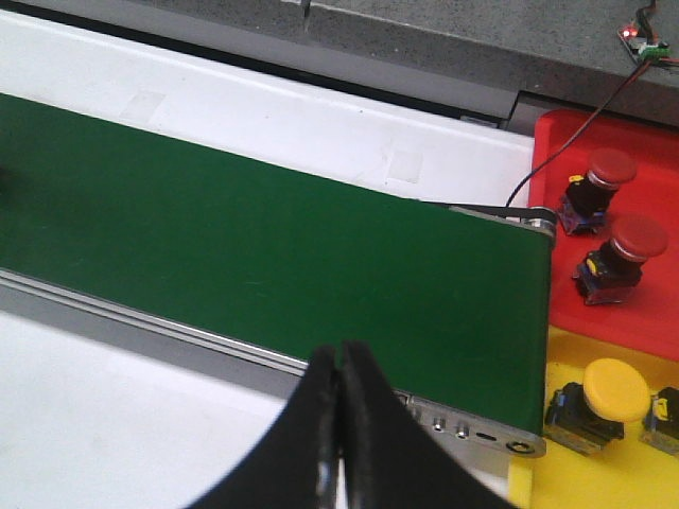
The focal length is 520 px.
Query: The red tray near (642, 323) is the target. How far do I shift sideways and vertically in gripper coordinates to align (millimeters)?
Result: 237 mm to the right; 136 mm down
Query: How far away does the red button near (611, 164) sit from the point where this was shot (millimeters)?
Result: Roughly 416 mm
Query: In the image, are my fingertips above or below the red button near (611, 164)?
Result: Below
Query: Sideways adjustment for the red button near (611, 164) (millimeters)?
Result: 212 mm to the right
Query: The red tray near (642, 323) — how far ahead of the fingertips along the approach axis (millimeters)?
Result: Roughly 271 mm
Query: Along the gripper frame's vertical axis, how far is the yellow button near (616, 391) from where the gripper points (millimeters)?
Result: 116 mm down
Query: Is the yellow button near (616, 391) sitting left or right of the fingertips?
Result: Right
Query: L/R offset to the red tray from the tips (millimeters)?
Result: 237 mm to the right
